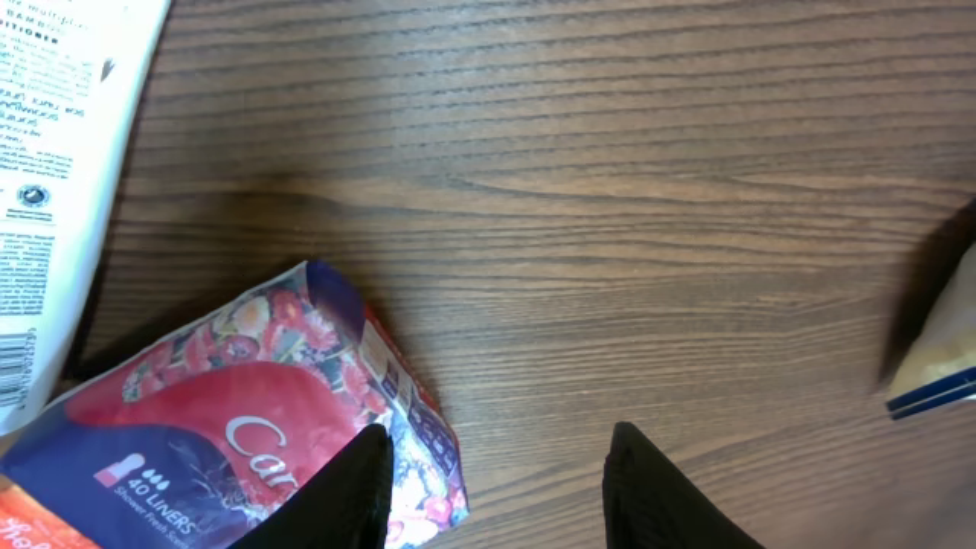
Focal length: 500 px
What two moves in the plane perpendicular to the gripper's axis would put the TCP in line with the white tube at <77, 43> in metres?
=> left by 0.123 m; up by 0.070 m
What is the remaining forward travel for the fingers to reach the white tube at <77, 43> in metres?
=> roughly 0.091 m
